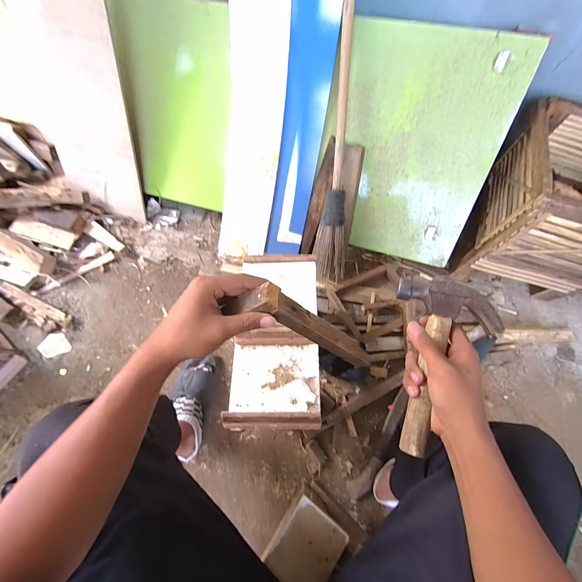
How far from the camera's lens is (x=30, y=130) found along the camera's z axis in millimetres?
1078

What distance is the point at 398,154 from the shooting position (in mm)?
790

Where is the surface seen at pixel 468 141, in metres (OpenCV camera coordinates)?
(0.470, -0.394, 0.725)

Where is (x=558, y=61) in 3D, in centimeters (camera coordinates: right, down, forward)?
(67.9, -58.4, 69.9)

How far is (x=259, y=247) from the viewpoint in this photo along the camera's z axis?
0.987 metres

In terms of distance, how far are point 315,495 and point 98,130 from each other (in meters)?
1.302

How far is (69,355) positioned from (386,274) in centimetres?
109.6

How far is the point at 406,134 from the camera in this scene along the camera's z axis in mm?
761

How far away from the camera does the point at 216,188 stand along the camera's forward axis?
1062 mm

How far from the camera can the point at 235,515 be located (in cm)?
71.5

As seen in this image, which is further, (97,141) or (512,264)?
(97,141)

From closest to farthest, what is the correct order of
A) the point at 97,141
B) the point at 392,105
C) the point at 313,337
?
the point at 313,337 → the point at 392,105 → the point at 97,141

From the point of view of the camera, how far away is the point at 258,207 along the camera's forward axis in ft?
3.121

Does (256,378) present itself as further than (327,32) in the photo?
No

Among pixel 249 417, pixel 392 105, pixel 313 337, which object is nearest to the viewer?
pixel 313 337

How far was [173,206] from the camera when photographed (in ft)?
3.697

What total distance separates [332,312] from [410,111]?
0.610 metres

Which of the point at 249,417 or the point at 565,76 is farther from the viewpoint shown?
the point at 565,76

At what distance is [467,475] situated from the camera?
0.289 metres

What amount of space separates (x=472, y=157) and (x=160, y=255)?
1061mm

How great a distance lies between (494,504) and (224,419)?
41.9 cm

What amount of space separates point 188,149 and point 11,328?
0.880 m

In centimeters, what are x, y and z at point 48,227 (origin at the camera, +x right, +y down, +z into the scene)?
(-94.8, -24.8, 107.5)
